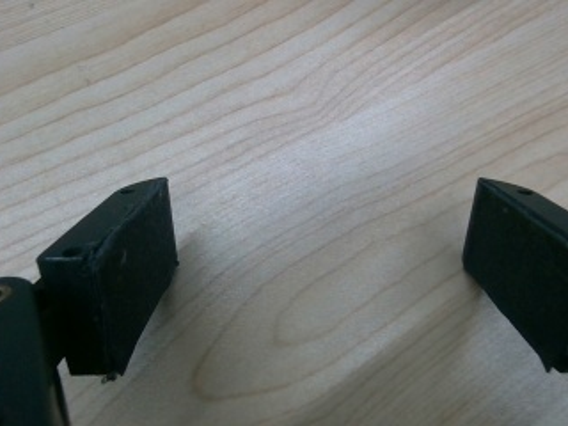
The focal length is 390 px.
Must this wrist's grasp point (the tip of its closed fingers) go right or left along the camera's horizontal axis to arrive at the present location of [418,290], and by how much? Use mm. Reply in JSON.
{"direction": "right", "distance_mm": 22}

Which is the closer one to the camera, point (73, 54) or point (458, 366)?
point (458, 366)

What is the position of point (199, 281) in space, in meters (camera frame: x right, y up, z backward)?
(-0.022, -0.018, -0.101)

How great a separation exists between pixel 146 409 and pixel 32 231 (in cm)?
5.8

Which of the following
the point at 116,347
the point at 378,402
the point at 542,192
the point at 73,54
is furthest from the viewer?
the point at 73,54

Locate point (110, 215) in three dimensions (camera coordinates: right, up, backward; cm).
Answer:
(-3.2, -0.1, -7.3)

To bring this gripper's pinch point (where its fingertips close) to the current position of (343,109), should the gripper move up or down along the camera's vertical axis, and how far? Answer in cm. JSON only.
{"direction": "up", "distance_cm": 3.5}

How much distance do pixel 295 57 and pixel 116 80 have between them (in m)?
0.060

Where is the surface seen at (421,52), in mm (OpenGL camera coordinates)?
(48, 56, -132)

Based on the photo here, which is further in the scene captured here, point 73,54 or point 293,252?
point 73,54

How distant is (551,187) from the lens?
11.0 centimetres

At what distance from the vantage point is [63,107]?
0.408 ft

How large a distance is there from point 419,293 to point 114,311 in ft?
0.236

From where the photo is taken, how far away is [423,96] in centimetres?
12.4

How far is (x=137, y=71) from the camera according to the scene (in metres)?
0.130

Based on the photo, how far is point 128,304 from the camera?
0.072 metres

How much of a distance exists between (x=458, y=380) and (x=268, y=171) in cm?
7.4

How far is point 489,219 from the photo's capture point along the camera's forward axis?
0.273 ft

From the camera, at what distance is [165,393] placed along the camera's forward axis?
0.296ft

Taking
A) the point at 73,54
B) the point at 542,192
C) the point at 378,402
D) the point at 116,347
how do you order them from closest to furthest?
the point at 116,347 → the point at 378,402 → the point at 542,192 → the point at 73,54

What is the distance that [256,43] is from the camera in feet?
0.443

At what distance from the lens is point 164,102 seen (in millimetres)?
125

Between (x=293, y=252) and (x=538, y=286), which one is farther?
(x=293, y=252)

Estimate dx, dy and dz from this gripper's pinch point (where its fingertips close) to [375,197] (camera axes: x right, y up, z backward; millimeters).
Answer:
(13, 6, 1)

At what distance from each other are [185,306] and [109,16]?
11.1 centimetres

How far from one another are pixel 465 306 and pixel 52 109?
0.446ft

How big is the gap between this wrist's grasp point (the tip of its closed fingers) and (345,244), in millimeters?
10
